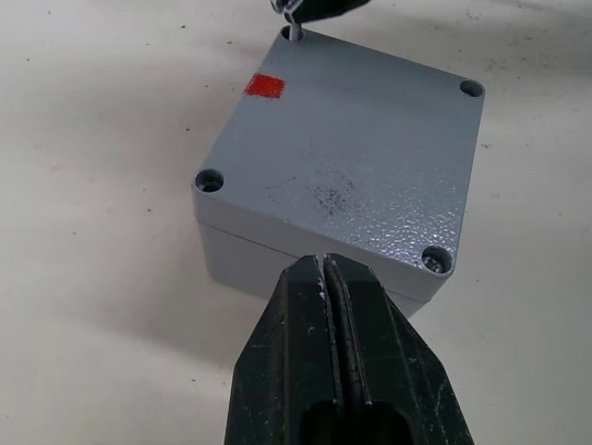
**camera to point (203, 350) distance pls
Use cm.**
14.2 cm

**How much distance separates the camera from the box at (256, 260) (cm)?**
13.2 cm

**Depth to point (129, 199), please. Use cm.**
16.7 cm

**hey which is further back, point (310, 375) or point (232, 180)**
point (232, 180)

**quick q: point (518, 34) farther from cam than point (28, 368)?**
yes

